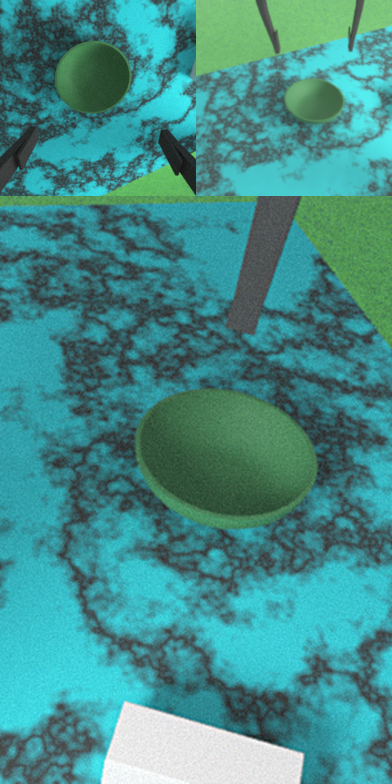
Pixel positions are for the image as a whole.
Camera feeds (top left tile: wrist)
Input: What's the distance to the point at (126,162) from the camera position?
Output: 382 millimetres
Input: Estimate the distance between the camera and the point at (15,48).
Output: 239 millimetres
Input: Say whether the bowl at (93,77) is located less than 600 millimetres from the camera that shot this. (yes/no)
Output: Yes
